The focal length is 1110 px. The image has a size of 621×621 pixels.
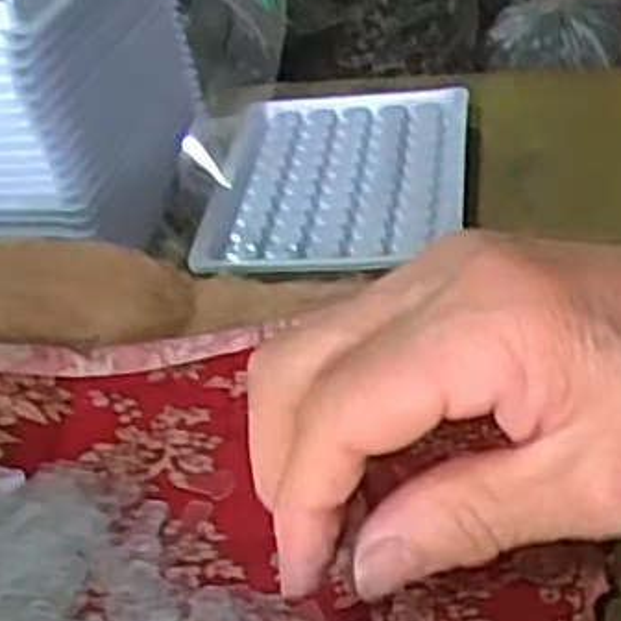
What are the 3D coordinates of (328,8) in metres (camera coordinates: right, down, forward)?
(0.024, -0.427, 1.593)

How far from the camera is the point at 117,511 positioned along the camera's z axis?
1.002 ft

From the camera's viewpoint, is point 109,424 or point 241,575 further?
point 109,424

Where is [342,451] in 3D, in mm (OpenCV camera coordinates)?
(7, 29, 226)

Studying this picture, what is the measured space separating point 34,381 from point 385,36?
4.561ft

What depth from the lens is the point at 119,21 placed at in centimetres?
43.4

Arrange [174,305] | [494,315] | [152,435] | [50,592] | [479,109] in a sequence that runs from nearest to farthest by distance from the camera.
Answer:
[494,315] < [50,592] < [152,435] < [174,305] < [479,109]

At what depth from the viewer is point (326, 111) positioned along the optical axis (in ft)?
1.627

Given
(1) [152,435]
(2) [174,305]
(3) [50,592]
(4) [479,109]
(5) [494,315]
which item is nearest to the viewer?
(5) [494,315]

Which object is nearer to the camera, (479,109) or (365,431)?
(365,431)

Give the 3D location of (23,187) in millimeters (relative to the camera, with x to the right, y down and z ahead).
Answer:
(-103, -44, 396)

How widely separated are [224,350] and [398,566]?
122 millimetres

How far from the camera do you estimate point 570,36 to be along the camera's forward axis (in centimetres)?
166.0

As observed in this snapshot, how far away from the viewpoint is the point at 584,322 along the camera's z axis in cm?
21.7

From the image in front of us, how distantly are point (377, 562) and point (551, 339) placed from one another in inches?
2.50

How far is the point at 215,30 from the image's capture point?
1.631ft

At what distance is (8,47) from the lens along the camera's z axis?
35.8 cm

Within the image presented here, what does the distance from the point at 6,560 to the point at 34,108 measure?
15.8cm

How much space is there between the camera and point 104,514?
0.303m

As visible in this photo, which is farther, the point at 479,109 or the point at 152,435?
the point at 479,109

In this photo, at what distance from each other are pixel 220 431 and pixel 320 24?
134.8cm

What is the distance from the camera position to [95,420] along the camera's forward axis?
13.23 inches

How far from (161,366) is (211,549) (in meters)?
0.071
